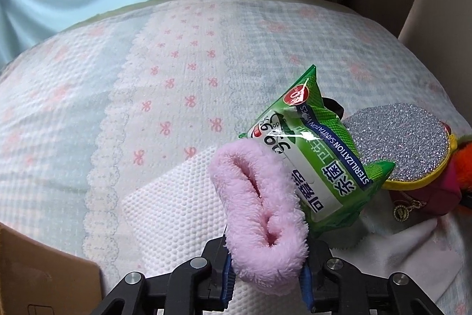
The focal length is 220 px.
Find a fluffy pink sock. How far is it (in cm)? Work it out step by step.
Pixel: (264, 212)
Opposite edges: (227, 226), (299, 207)
Size in the image = √((299 - 227)² + (226 - 207)²) = 74 px
Real size ≈ 3.2 cm
Depth = focal length × real size / size in the image = 220 × 3.2 / 74 = 9.5 cm
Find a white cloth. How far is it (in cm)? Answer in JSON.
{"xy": [182, 205], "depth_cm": 15.2}
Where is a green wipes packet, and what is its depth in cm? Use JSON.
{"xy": [321, 162], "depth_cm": 11.0}
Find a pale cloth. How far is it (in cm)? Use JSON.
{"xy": [410, 255], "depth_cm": 14.1}
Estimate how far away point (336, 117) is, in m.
0.13
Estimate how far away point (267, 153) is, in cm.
10.6
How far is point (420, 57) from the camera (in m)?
0.49
